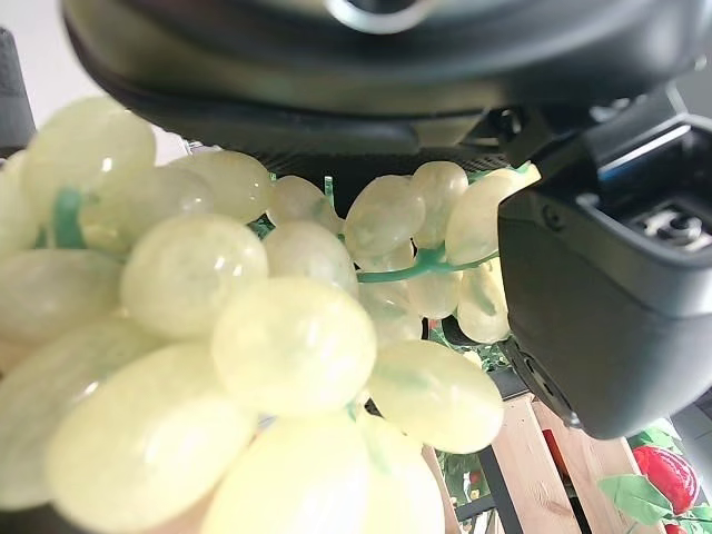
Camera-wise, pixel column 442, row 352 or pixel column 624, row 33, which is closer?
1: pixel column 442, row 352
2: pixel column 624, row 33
2
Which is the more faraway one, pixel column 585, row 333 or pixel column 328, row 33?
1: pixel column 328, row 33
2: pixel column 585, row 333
2
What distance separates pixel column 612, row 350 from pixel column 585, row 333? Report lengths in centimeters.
0.5cm.
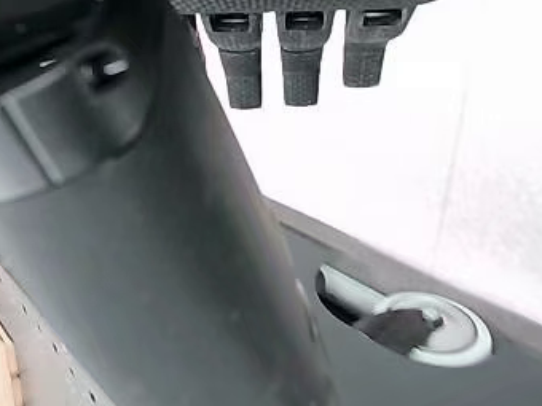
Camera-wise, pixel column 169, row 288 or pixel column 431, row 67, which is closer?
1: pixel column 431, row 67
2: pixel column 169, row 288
2
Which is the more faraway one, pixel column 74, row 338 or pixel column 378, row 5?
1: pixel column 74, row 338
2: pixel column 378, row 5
2
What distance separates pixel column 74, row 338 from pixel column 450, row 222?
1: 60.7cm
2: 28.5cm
1
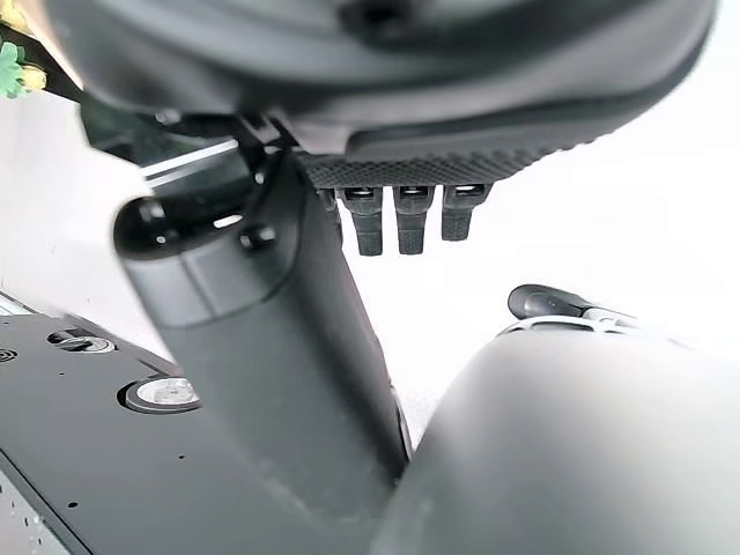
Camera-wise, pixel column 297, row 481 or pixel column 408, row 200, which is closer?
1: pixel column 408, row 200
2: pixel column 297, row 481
2
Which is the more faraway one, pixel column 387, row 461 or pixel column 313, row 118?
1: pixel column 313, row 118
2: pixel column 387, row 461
2
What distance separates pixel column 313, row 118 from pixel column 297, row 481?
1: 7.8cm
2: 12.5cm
1
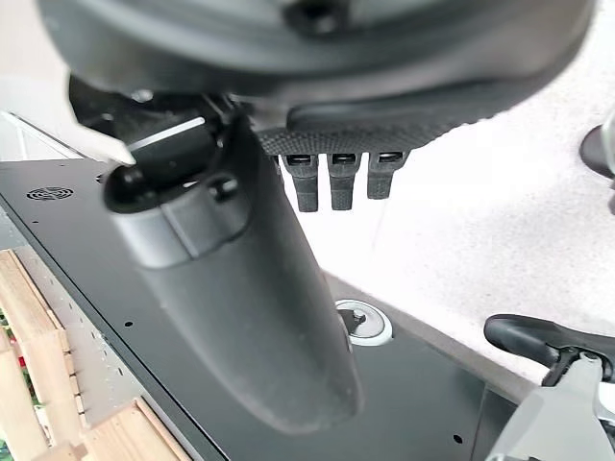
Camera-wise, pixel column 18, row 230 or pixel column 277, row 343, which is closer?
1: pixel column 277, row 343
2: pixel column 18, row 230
1
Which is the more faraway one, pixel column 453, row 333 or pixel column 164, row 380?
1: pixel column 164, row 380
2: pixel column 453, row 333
2
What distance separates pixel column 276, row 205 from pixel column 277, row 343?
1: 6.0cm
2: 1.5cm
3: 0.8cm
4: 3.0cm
4
